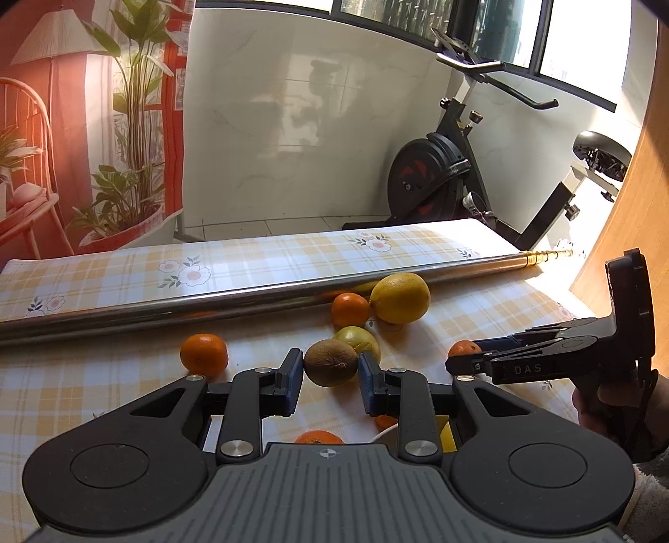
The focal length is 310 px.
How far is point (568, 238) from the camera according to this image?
75.8 centimetres

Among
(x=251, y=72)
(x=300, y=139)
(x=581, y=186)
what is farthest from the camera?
(x=300, y=139)

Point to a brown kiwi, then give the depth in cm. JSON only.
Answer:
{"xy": [330, 362], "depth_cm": 14.0}

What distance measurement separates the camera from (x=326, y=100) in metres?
1.228

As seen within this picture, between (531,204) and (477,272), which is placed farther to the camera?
(531,204)

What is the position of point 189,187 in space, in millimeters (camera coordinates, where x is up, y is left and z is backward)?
(405, 594, -1201)

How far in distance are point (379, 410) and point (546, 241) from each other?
103.5 centimetres

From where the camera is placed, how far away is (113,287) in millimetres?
300

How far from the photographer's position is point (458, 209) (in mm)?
1147

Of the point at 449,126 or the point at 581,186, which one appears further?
the point at 449,126

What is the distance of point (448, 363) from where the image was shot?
0.891 feet

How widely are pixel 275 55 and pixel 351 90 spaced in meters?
0.391

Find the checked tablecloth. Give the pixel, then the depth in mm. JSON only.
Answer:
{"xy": [104, 376], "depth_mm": 212}

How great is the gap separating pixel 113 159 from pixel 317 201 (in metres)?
1.029

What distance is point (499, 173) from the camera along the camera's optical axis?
118.9 cm

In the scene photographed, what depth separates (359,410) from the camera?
0.244 meters

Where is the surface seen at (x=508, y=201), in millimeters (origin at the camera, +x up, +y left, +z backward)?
(352, -781, -1173)

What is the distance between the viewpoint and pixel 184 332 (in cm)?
27.2

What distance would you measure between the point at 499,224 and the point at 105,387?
1.150 m
